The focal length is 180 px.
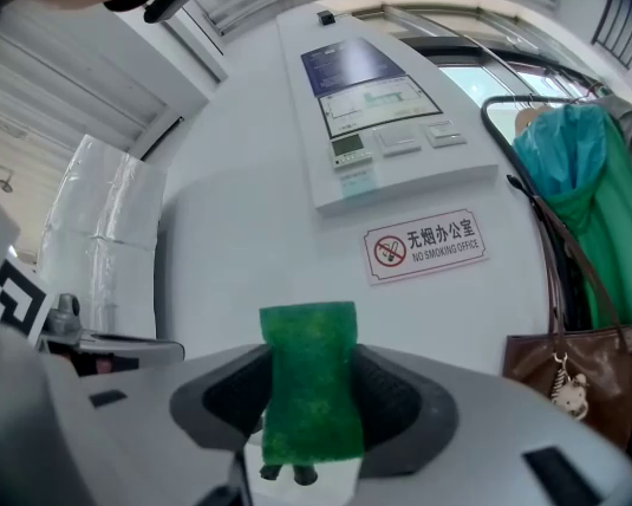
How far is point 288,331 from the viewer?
0.338 feet

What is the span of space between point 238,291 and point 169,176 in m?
0.816

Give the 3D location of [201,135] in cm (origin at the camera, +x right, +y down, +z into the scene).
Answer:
(-58.0, -60.7, 72.1)

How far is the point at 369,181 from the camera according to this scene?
34.5 cm

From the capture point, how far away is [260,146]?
533 mm

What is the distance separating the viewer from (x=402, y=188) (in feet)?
1.117

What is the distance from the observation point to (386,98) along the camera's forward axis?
0.379m

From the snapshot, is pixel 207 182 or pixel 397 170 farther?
pixel 207 182

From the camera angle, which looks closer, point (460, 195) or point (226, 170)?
point (460, 195)

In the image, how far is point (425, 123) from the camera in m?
0.328

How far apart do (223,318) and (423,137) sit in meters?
0.654

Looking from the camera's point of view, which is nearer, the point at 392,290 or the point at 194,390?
the point at 194,390

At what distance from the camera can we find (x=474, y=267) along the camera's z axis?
28.5 centimetres

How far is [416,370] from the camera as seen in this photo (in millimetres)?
68

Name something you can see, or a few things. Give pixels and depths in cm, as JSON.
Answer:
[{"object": "scrubber", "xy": [307, 381], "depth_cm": 9.5}]

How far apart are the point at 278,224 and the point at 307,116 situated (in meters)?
0.335

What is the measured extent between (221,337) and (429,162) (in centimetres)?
64.1

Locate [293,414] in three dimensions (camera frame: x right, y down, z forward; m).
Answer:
(-0.013, 0.102, 0.089)
